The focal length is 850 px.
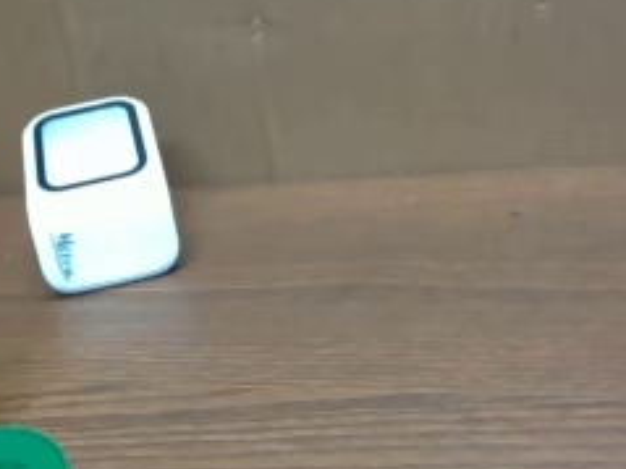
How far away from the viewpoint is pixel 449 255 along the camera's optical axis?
1.714 ft

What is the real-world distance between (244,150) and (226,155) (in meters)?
0.016

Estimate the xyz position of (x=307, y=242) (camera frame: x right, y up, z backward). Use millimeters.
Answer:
(-5, -5, -562)

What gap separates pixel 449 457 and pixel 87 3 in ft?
1.399

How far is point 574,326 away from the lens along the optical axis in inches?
17.53

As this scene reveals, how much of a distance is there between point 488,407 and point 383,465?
0.193 ft

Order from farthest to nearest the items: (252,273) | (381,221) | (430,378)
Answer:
(381,221) > (252,273) > (430,378)

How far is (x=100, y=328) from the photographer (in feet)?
1.615

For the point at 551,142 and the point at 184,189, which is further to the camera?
the point at 184,189

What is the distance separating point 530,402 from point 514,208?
7.80 inches

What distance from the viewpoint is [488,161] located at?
621mm

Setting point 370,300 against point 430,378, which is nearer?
point 430,378

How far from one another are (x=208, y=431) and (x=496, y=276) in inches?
7.53

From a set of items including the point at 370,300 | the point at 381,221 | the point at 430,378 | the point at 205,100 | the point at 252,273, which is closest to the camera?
the point at 430,378

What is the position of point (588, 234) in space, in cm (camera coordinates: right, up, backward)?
(16.0, 0.0, -52.6)

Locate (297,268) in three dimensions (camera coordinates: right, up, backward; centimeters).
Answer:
(-1.1, -2.1, -53.0)

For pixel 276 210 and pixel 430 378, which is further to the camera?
pixel 276 210

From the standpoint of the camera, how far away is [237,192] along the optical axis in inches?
25.49

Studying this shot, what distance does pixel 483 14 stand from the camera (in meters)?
0.573

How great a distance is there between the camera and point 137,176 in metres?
0.529

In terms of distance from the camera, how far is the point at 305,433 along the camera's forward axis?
393 mm

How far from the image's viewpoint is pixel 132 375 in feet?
1.468

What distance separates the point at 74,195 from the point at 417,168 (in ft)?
0.827
